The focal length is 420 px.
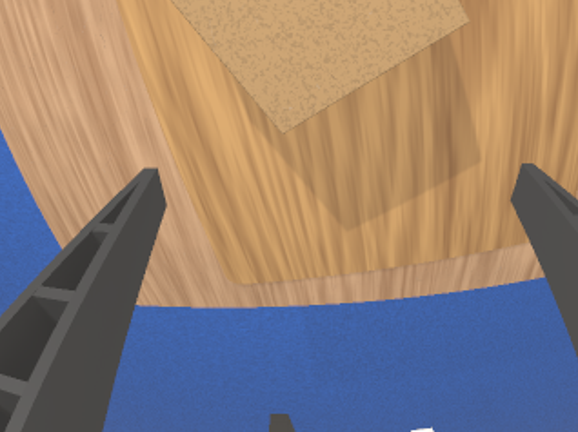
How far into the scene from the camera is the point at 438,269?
1.158 ft

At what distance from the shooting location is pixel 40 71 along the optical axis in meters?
0.25

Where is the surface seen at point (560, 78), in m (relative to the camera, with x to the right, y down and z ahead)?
(0.181, -0.084, 0.229)

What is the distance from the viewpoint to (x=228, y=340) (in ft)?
6.58

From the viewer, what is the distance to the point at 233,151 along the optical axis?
11.04 inches

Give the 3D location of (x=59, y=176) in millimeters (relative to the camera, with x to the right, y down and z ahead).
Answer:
(-187, -26, 309)

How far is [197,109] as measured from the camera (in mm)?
261

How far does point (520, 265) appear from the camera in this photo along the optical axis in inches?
13.79

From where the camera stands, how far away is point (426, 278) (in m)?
0.36

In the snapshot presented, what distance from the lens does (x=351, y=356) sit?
205.6cm

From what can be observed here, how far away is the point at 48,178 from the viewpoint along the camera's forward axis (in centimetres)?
31.2
